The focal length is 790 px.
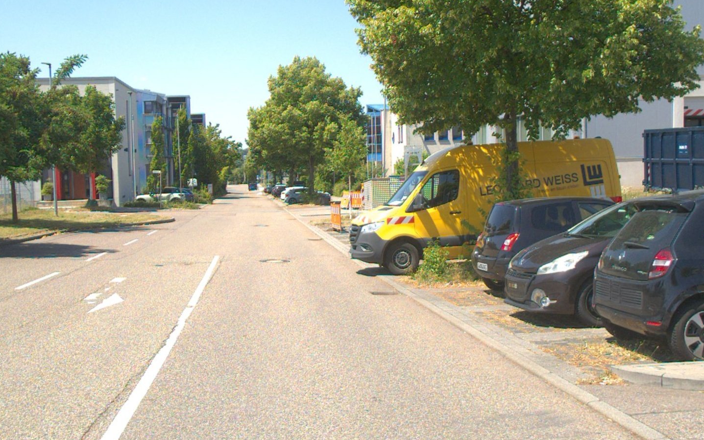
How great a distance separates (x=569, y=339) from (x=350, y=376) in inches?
114

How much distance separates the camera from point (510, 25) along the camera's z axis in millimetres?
13732

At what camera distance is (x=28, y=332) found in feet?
32.6

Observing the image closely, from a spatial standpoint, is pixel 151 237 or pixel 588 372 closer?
pixel 588 372

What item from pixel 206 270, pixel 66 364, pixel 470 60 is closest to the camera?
pixel 66 364

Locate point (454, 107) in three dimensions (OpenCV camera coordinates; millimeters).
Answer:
(1816, -1907, 14149)

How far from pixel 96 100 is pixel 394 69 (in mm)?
45504

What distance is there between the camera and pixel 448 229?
16712 millimetres

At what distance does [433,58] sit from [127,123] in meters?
57.6

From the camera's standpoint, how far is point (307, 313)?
11533mm

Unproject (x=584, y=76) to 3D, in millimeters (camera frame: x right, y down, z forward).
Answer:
(3689, -2180, 12722)

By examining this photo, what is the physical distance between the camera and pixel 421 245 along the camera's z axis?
1703 centimetres

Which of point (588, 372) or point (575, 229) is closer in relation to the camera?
point (588, 372)

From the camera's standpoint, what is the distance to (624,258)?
818 cm

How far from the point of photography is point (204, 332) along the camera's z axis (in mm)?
9867

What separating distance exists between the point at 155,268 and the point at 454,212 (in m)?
7.41

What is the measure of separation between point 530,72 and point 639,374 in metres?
8.17

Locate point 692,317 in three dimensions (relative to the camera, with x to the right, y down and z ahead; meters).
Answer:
(3.06, 0.84, 7.28)

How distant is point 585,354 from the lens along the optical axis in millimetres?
7973

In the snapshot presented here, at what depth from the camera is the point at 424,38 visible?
13641 mm

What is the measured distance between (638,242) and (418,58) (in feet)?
21.8

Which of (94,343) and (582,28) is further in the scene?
(582,28)

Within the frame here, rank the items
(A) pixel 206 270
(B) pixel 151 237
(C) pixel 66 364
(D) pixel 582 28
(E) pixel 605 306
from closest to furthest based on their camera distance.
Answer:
(C) pixel 66 364 < (E) pixel 605 306 < (D) pixel 582 28 < (A) pixel 206 270 < (B) pixel 151 237
